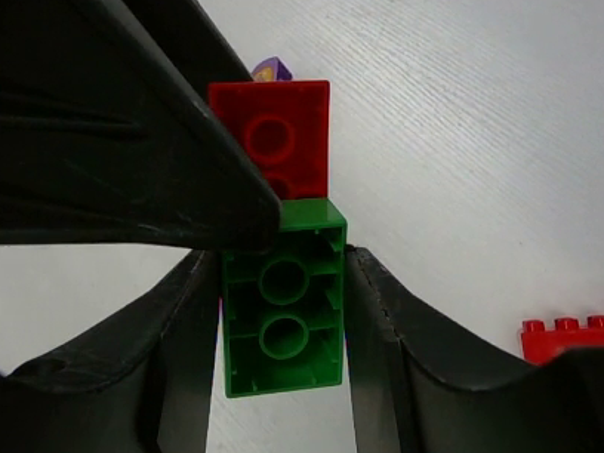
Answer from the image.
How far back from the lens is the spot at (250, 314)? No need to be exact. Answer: 6 in.
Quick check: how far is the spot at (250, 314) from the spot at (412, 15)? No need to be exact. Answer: 11 in.
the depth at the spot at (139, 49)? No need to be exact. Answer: 4 in.
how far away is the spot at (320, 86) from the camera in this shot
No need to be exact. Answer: 6 in.
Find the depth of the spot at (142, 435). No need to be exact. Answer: 3 in.
